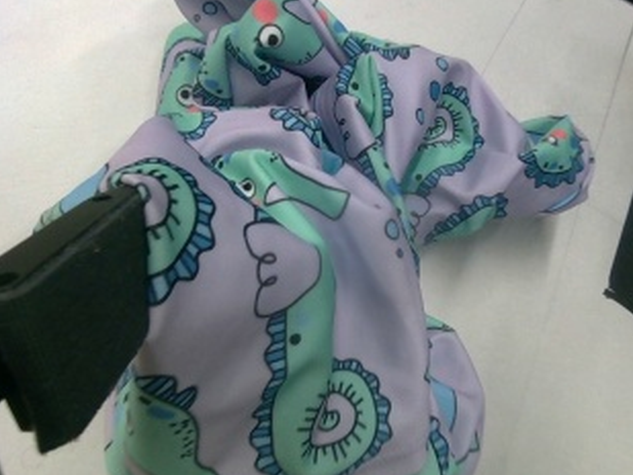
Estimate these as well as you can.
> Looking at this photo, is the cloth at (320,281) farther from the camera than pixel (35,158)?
No.
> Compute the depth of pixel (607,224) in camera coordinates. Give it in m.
~0.255 metres.
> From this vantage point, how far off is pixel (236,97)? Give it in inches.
~7.1 inches.
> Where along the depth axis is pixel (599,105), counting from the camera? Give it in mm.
~302 millimetres.
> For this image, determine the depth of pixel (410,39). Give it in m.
~0.296 metres.
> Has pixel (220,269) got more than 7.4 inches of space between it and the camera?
No.
